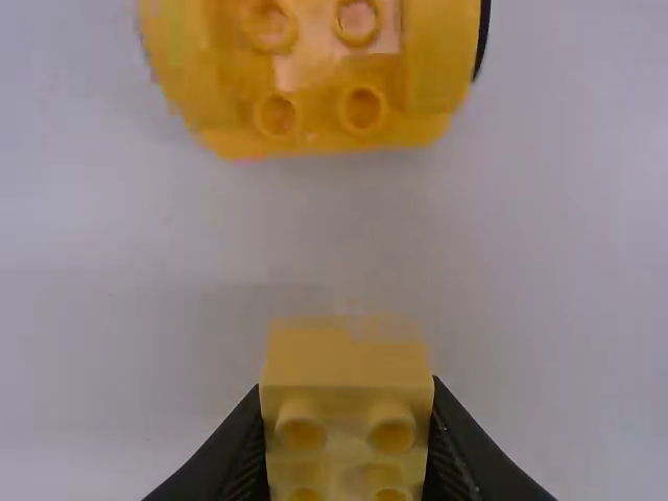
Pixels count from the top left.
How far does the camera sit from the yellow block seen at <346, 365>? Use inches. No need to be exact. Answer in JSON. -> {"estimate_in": 3}
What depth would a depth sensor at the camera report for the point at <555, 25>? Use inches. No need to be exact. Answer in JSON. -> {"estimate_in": 4}
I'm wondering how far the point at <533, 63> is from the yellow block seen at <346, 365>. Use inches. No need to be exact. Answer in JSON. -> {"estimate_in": 3}
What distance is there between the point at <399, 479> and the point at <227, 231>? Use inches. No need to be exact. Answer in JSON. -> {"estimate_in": 3}
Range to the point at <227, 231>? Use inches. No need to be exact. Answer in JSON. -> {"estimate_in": 4}
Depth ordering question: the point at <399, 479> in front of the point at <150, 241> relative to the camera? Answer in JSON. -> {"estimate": true}
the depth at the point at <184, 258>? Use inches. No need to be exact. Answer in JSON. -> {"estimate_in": 4}
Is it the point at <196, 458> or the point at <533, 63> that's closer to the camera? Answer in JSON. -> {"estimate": "point at <196, 458>"}
